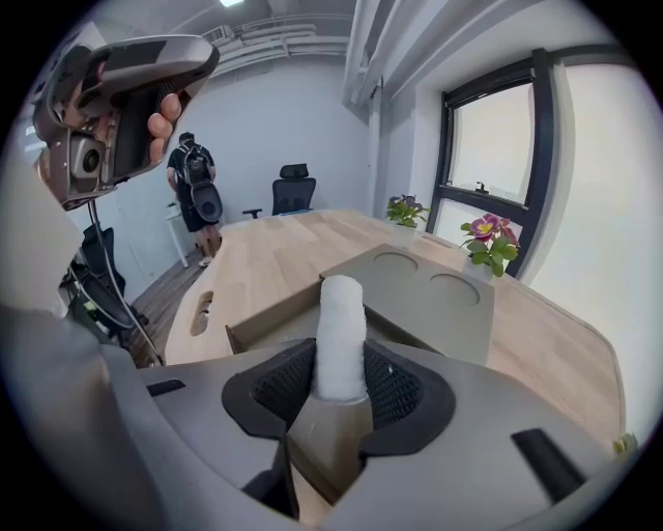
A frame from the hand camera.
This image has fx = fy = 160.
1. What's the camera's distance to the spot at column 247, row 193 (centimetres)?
Roughly 229.9 cm from the viewpoint.
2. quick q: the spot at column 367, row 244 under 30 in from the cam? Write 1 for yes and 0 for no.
1
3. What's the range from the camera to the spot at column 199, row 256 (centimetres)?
209.8 cm.
